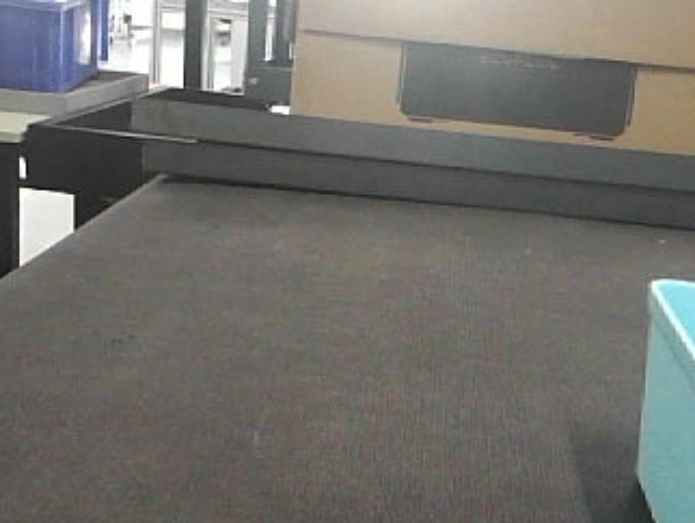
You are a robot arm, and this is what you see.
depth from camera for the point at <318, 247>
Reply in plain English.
Roughly 93.5 cm.
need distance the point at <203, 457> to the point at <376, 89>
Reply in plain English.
72.4 cm or so.
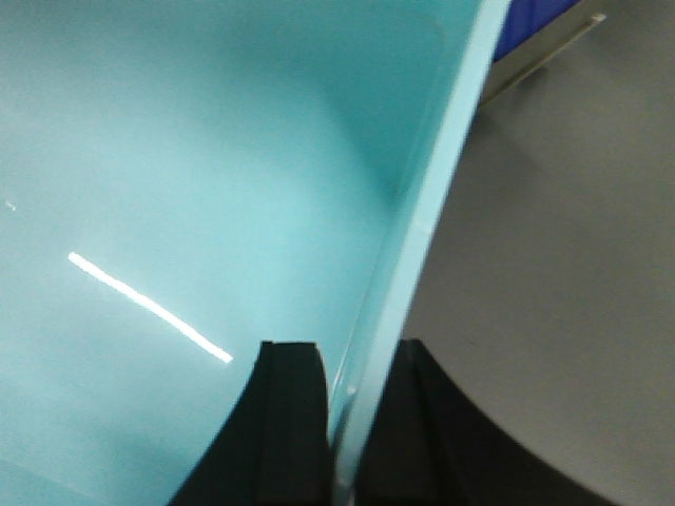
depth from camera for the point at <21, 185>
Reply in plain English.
Roughly 19.9 cm.
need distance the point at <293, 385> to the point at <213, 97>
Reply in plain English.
13.7 cm or so.
